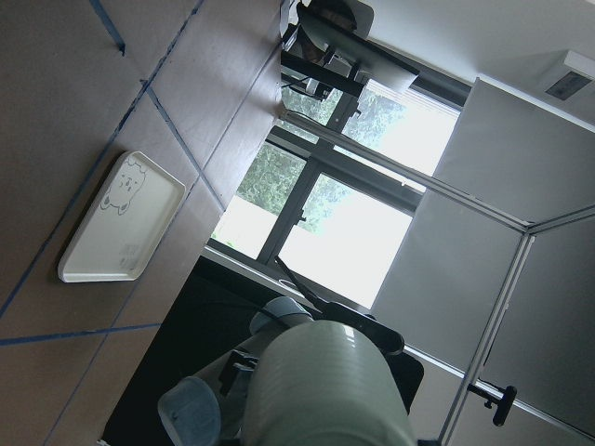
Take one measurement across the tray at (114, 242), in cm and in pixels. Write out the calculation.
True size ≈ 22.3 cm
Edges: (93, 281), (157, 165)
Apparent size = √((157 − 93)² + (281 − 165)²) = 132 px
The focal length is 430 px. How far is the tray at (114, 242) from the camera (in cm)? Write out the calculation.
Distance from the camera = focal length × true size ÷ apparent size = 430 × 22.3 ÷ 132 = 72.6 cm
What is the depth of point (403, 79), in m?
1.10
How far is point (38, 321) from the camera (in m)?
0.63
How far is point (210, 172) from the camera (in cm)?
107.7
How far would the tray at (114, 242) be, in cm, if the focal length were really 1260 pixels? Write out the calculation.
Distance from the camera = focal length × true size ÷ apparent size = 1260 × 22.3 ÷ 132 = 212.9 cm
